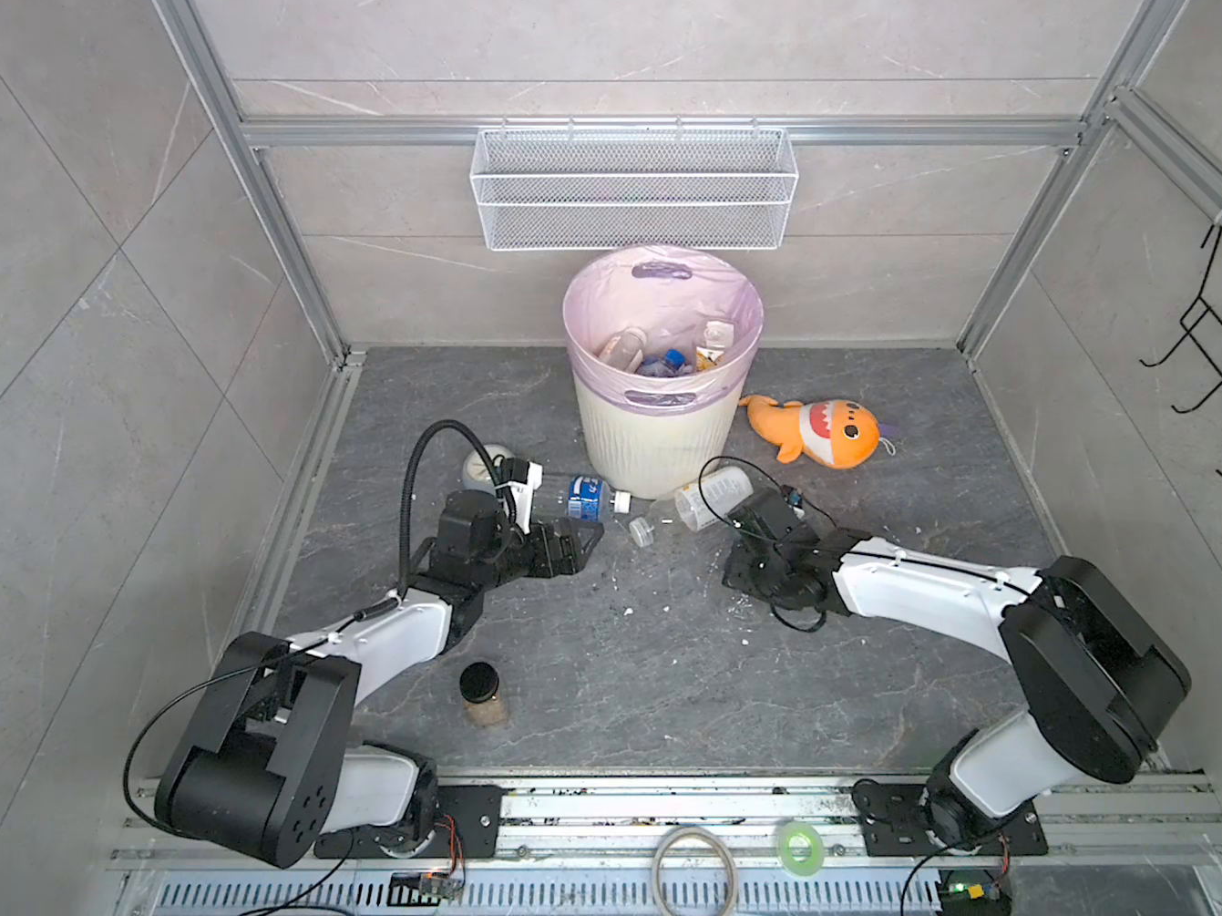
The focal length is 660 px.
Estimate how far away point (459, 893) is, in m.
0.710
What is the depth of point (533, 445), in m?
1.092
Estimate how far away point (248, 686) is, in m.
0.450
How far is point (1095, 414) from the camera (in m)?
0.961
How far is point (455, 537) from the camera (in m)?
0.697
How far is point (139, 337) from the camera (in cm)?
76.4
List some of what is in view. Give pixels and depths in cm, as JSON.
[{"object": "grey cable ring", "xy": [655, 871], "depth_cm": 71.1}, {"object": "green tape roll", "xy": [810, 865], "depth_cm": 72.2}, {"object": "brown jar black lid", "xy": [479, 685], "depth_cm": 75.8}]
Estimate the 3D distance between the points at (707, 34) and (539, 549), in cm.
67.8
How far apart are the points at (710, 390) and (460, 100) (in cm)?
52.3
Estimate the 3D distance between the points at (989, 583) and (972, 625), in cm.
3.6
